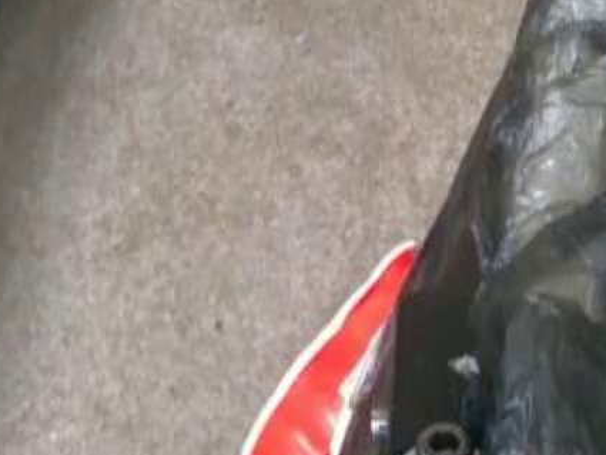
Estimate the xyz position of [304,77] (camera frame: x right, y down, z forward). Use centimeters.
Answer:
(0.4, -9.6, 61.5)

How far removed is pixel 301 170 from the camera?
0.575 meters

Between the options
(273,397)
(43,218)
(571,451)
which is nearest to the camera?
(571,451)

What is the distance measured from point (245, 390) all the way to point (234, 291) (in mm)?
62

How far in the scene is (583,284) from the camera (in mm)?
98

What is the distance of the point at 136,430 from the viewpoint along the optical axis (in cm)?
50.4

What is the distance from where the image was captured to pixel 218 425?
0.495 m

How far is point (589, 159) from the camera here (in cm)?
10.3

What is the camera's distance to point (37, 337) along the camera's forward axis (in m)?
0.547

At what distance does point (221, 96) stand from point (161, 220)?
0.101 meters

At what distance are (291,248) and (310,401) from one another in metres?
0.113

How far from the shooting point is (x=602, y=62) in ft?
0.353

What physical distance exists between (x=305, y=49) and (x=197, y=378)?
24.3 cm

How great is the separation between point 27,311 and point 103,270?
0.191ft

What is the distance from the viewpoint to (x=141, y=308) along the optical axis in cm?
54.5

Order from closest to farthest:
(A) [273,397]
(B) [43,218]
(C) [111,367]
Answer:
(A) [273,397]
(C) [111,367]
(B) [43,218]

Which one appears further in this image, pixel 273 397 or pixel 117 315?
pixel 117 315

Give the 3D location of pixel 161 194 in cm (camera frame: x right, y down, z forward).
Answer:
(-11.0, -1.9, 58.5)

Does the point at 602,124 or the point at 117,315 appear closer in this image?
the point at 602,124

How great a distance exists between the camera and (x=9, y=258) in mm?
580

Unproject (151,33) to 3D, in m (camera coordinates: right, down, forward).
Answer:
(-0.132, -0.129, 0.661)

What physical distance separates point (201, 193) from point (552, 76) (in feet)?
1.586
